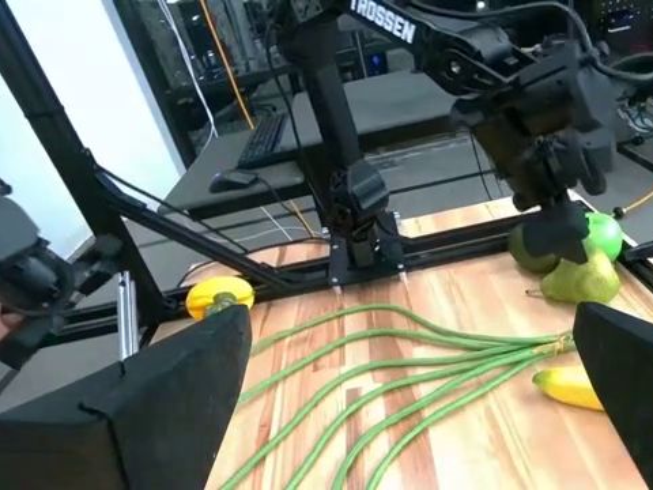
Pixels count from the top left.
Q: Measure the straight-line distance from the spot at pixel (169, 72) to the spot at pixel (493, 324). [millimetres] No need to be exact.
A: 3633 millimetres.
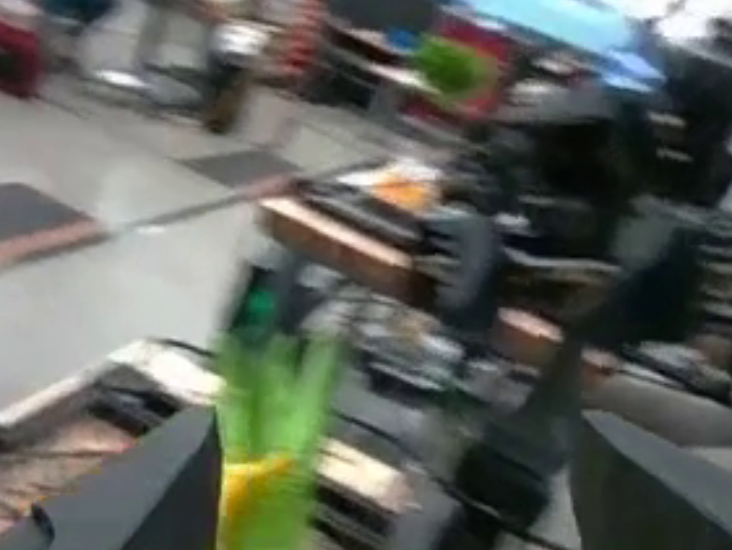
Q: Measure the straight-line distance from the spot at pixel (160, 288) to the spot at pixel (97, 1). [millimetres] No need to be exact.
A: 2946 millimetres.
